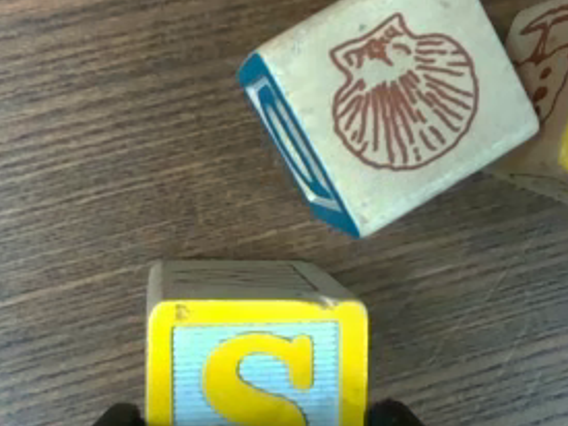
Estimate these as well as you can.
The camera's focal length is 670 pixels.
Set the gripper width for the shell drawing at (387, 114): how wide is it? Round it.
Answer:
About 2 centimeters
